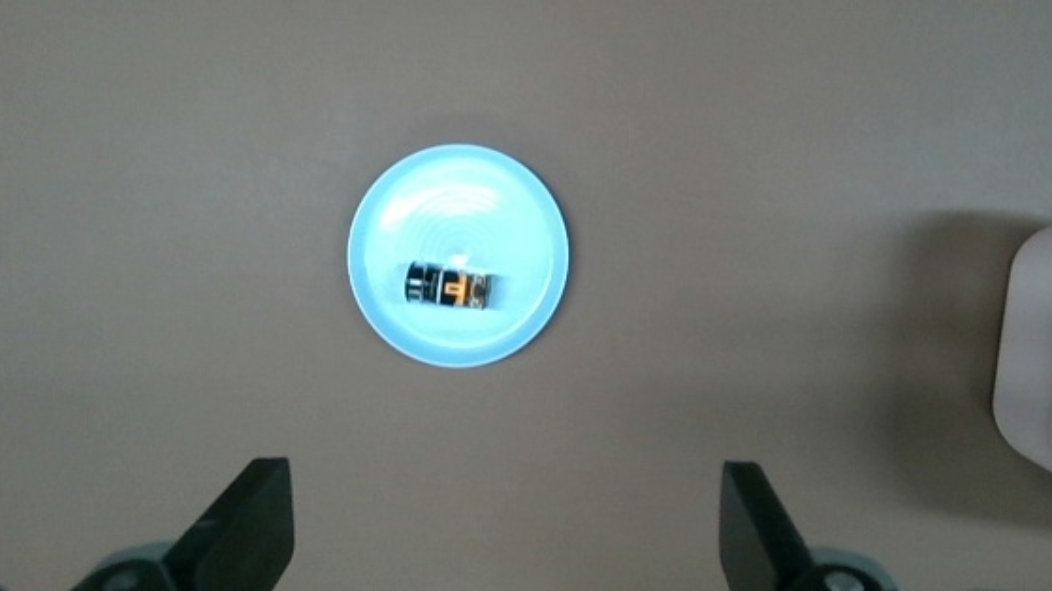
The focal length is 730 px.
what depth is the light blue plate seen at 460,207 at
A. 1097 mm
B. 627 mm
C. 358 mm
B
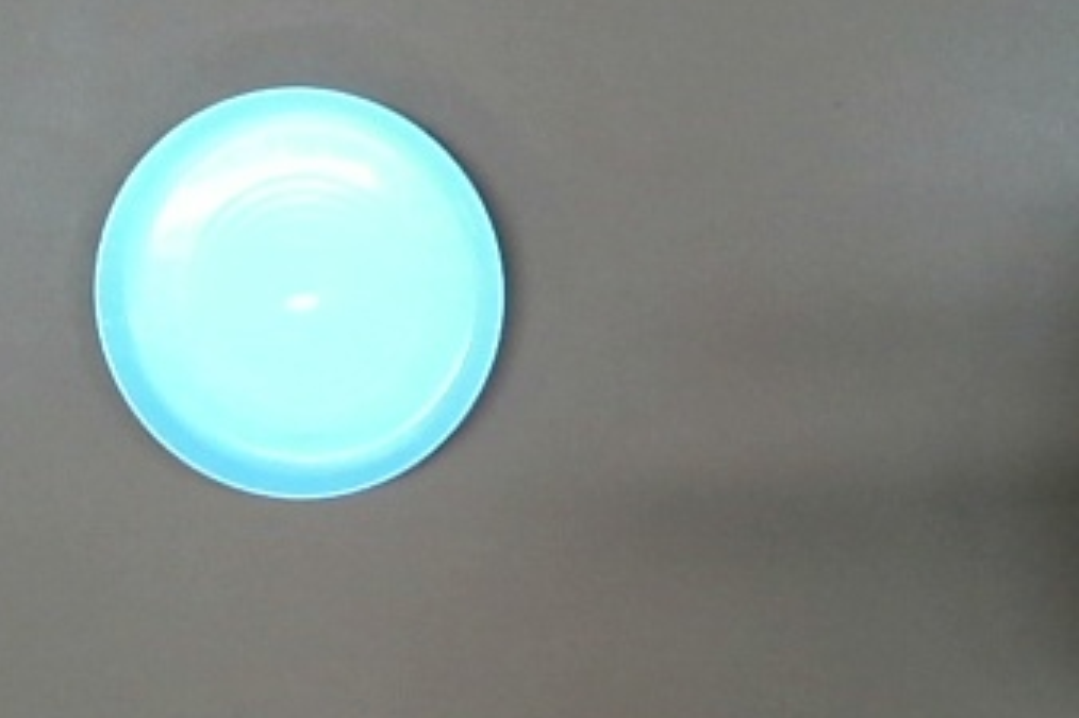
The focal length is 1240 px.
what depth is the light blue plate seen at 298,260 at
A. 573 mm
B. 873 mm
A
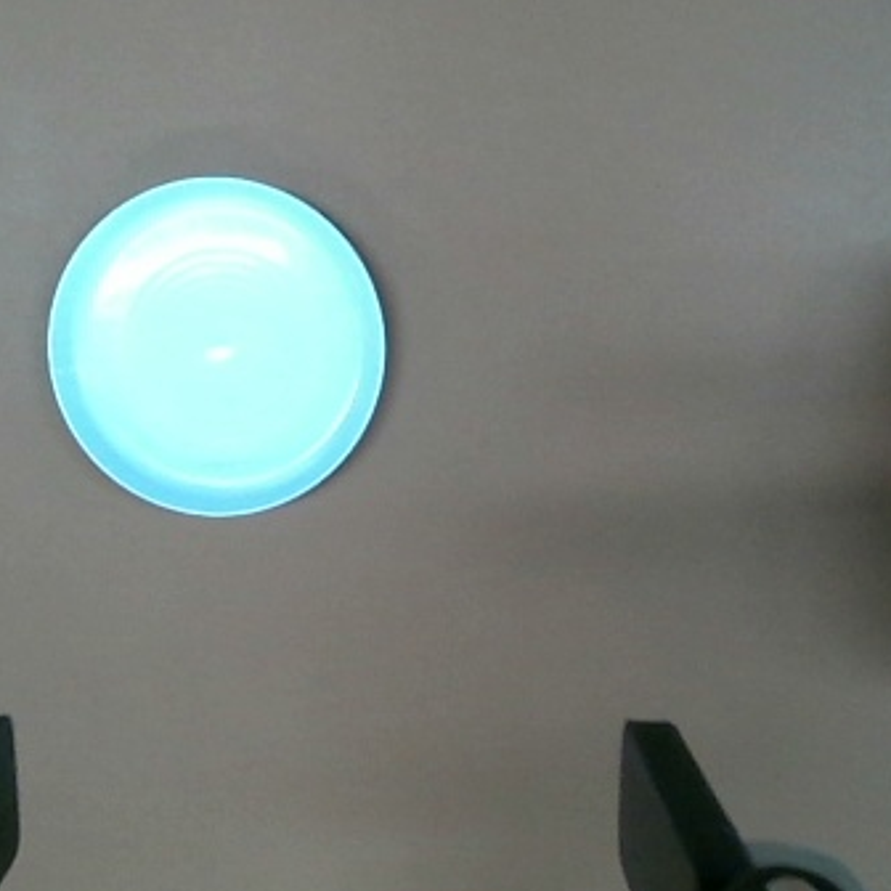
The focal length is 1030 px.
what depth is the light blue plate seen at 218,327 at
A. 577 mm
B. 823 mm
A
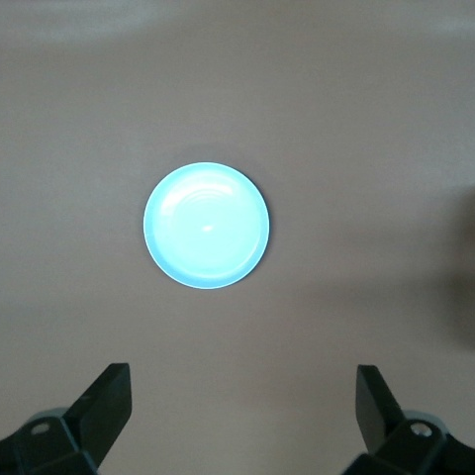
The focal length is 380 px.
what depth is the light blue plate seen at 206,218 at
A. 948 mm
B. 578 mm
B
